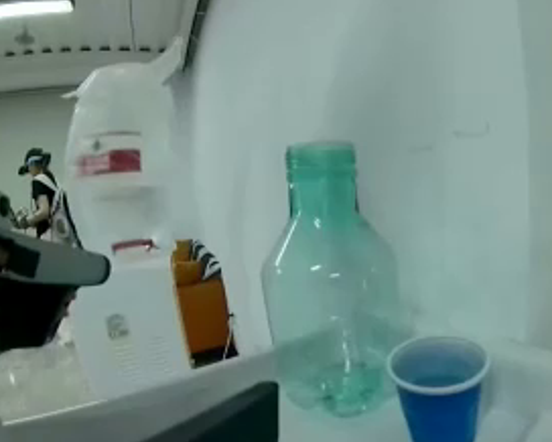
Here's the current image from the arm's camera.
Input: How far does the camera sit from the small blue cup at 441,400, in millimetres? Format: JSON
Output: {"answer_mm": 156}
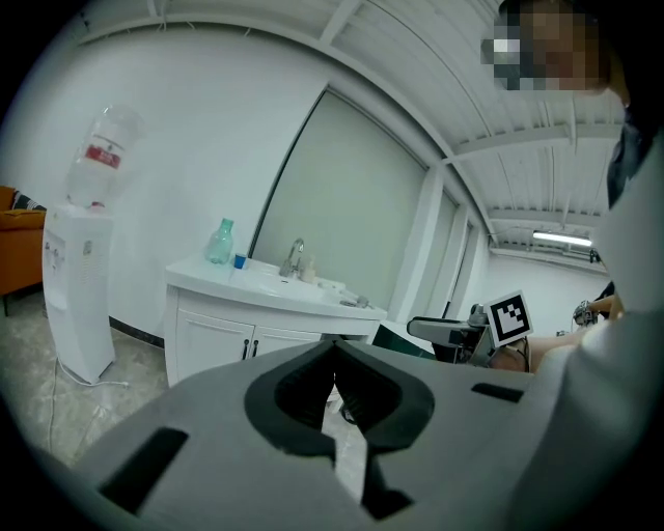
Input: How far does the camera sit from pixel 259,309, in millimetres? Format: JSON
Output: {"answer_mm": 533}
